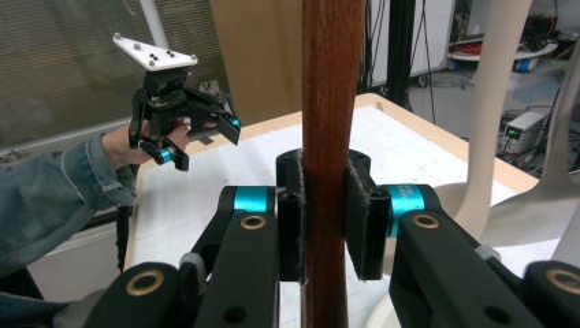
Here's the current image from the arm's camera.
Please tell me the depth of the surface at <88, 116> as seen from the camera. Round it. Answer: 2.4m
Which is the far one, the surface at <225, 99> or the surface at <192, 213>? Answer: the surface at <225, 99>
Looking at this photo, what's the depth of the surface at <293, 294>? Round it. Answer: 0.3m
Is the surface at <334, 248> in front of the surface at <515, 84>, as seen from the camera? Write 1 for yes and 0 for no. Answer: 1
What is the depth value of the surface at <96, 82>? Round it. Answer: 2.3m
